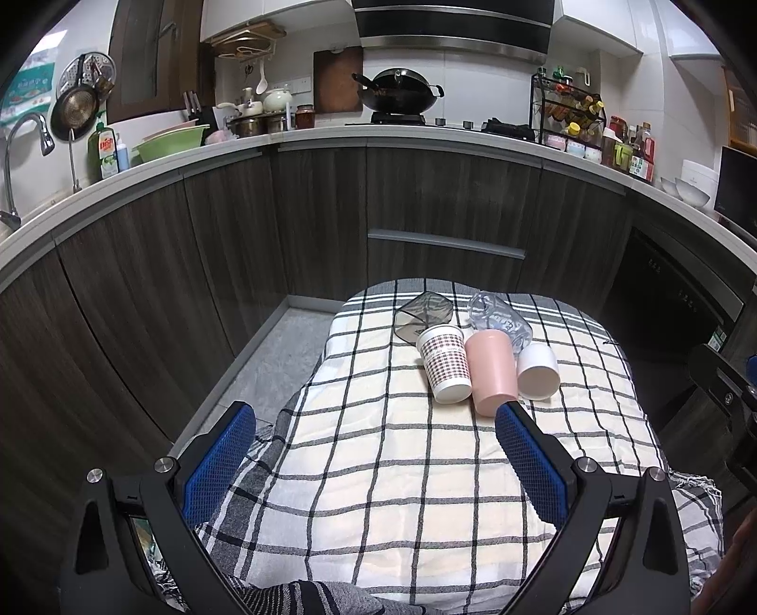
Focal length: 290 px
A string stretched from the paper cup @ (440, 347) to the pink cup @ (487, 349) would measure 67 mm.
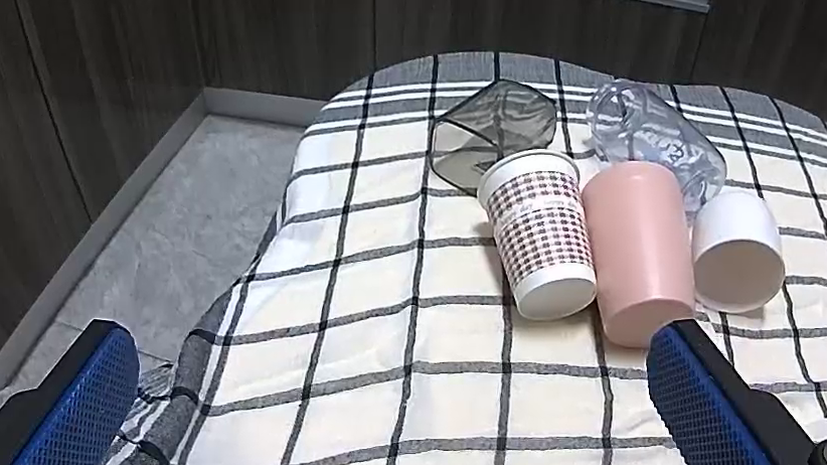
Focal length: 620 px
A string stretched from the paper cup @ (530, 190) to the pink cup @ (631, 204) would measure 67 mm.
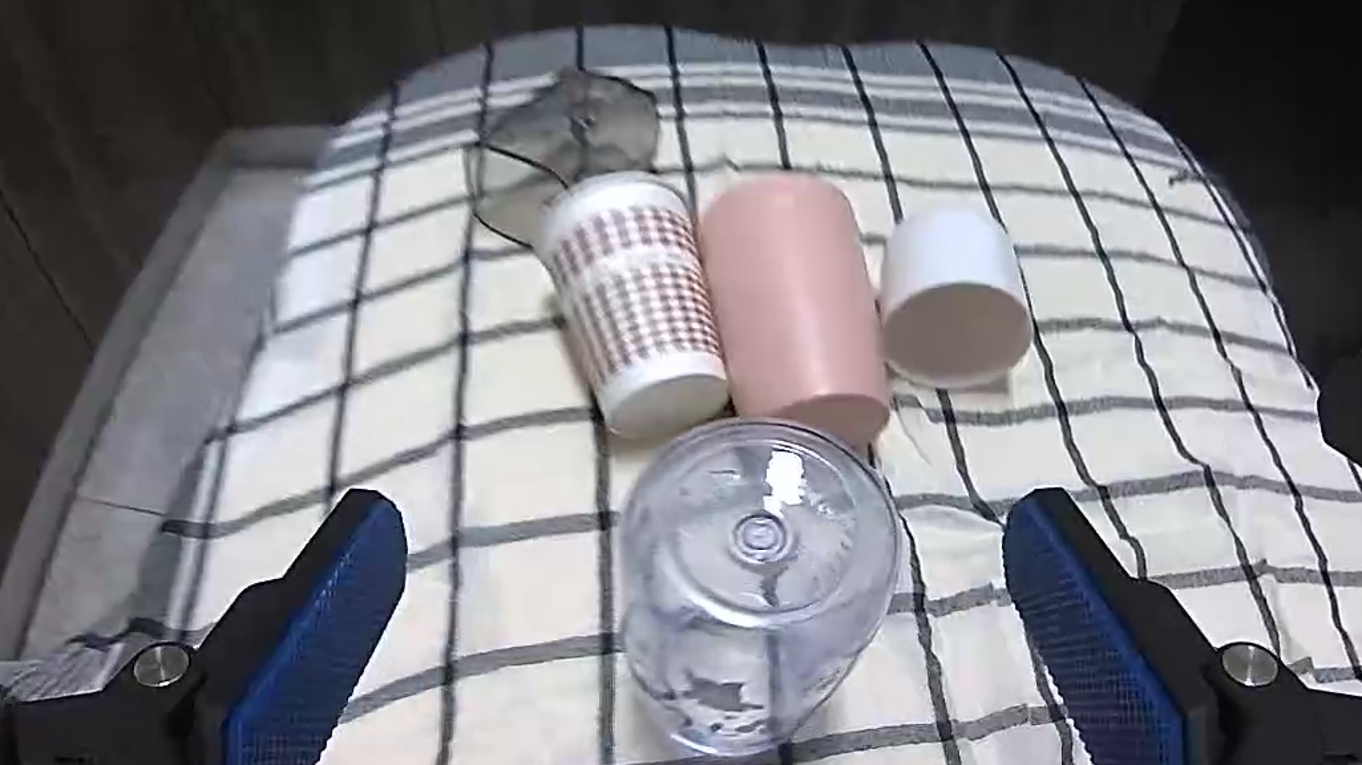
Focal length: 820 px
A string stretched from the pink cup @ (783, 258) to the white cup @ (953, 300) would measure 74 mm.
